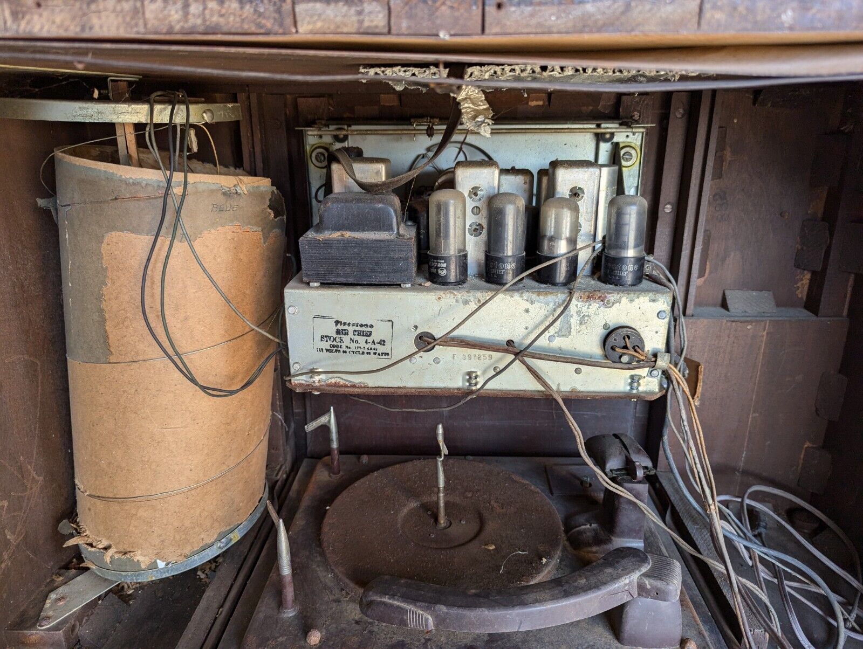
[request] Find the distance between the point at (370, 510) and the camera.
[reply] 69.2 cm
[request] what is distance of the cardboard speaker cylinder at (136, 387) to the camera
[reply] 61.2 cm
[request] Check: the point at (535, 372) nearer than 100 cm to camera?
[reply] yes
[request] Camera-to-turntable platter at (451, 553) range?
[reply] 63.0 cm
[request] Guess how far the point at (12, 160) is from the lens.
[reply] 60.9 cm
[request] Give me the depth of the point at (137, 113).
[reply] 58.4 cm
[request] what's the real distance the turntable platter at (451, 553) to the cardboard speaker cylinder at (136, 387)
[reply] 29.5 cm
